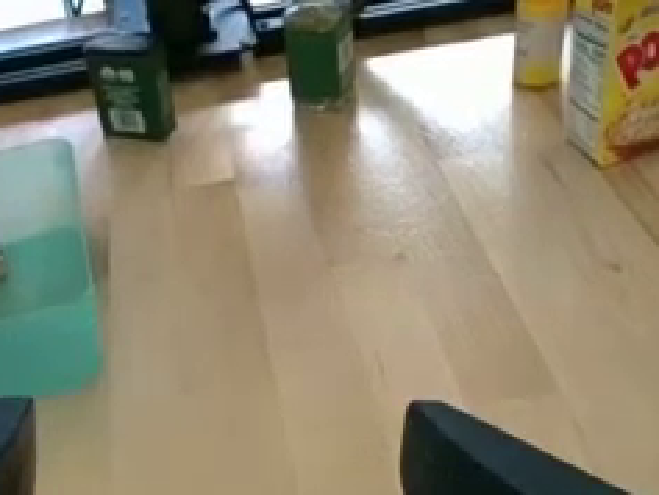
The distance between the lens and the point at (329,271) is 22.7 inches.
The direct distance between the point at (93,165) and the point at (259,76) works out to 6.9 inches.
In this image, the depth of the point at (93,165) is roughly 27.3 inches.
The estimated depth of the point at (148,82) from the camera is 27.0 inches.
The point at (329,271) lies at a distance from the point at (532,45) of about 10.3 inches.
